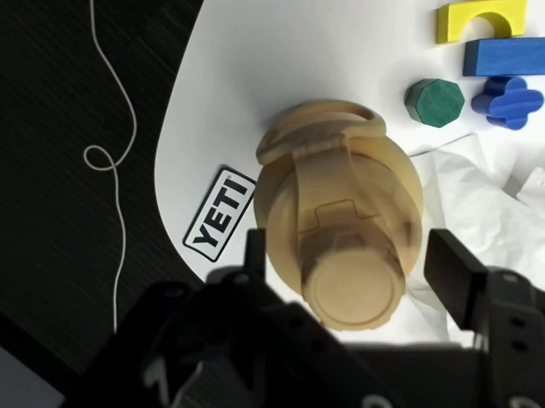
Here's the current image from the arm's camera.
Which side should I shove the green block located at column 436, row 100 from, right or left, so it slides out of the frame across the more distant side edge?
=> right
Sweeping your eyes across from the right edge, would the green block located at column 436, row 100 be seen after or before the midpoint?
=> before
